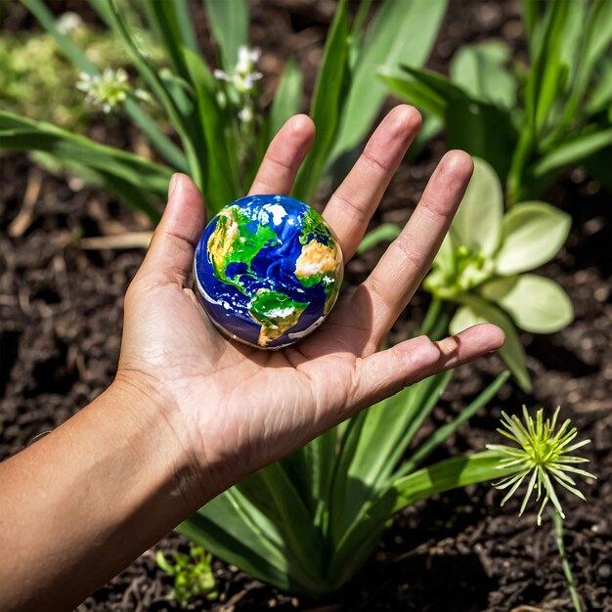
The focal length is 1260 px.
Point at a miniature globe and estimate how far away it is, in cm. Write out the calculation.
Location: (268, 270)
Opposite edges: (268, 196), (268, 348)
Size in pixels = 348 − 196 = 152 px
True size ≈ 6.5 cm
Depth = focal length × true size ÷ size in pixels = 1260 × 6.5 ÷ 152 = 53.9 cm
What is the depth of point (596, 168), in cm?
74.5
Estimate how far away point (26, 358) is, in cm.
72.3
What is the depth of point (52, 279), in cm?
76.8
